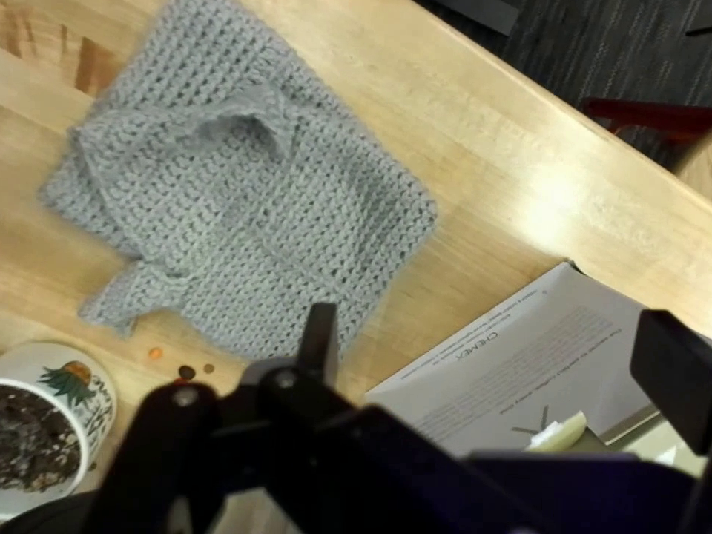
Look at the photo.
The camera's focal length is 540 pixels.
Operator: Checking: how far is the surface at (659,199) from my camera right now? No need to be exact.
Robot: ~13 inches
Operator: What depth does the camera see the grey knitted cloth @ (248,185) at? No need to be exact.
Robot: ~12 inches
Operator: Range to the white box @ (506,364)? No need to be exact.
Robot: ~11 inches
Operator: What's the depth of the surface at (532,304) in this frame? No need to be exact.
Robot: ~13 inches
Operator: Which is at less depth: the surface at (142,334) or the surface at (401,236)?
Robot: the surface at (401,236)
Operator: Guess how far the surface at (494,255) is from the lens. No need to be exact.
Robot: ~13 inches
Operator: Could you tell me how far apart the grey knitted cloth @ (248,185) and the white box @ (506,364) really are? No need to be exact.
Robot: ~7 inches
